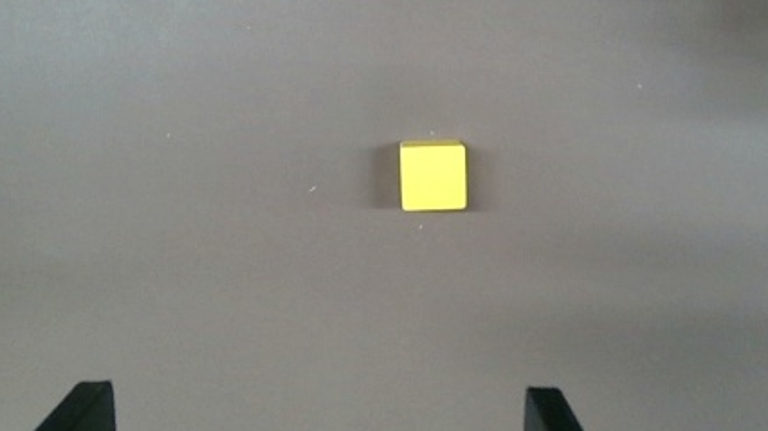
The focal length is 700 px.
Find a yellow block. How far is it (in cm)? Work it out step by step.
Pixel: (433, 166)
Edge pixels: (433, 141), (433, 210)
Size in the image = 210 - 141 = 69 px
Real size: about 5.5 cm
Depth = focal length * real size / size in the image = 700 * 5.5 / 69 = 55.8 cm
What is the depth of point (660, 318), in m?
0.588
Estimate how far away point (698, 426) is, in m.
0.597
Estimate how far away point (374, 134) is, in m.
0.583
